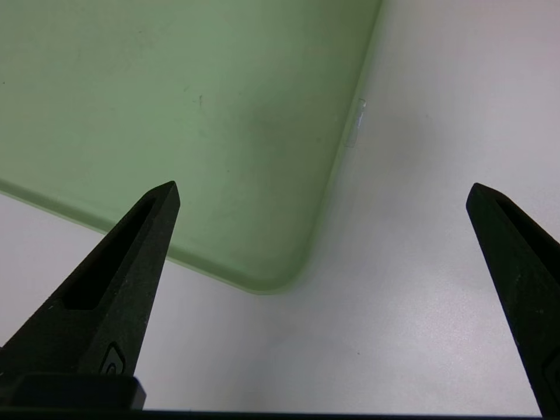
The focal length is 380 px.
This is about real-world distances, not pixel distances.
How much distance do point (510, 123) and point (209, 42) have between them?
0.652ft

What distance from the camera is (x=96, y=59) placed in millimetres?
290

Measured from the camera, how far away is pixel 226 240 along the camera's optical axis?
267 millimetres

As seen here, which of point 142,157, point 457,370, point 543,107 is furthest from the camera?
point 142,157

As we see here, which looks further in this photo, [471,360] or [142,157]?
[142,157]

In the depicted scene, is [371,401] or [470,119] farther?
[371,401]

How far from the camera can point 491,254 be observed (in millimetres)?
102

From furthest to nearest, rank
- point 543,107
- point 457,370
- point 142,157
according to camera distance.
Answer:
1. point 142,157
2. point 457,370
3. point 543,107

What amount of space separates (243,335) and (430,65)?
8.50 inches

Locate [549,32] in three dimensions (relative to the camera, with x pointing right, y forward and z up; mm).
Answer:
(149, 204, 98)

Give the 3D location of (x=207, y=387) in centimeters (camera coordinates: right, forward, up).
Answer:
(-5.4, 28.1, -13.2)

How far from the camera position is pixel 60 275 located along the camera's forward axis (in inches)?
12.44

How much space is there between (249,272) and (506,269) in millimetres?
189

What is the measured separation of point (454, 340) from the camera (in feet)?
0.748

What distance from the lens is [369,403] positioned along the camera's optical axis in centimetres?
24.6

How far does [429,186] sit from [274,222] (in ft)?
0.331

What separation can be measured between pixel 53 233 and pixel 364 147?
0.260 meters

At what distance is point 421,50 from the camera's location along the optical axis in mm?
224

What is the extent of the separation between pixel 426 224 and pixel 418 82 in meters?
0.086

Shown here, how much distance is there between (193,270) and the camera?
0.278 meters

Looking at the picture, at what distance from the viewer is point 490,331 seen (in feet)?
0.727

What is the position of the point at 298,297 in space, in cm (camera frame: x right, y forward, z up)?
(1.3, 25.6, -5.9)
